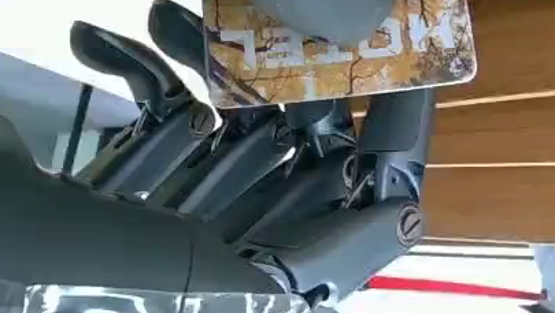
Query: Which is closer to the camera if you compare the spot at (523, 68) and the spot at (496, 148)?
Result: spot at (523, 68)
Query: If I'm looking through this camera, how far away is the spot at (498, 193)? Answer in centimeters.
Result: 21.5
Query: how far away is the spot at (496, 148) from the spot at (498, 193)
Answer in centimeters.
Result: 3.2
